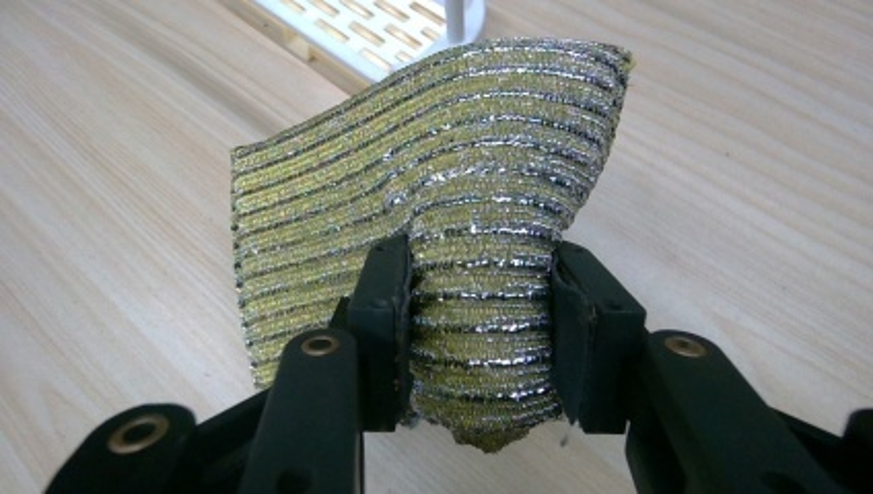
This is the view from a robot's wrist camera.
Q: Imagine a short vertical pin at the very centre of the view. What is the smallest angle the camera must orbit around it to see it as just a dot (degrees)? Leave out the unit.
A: 19
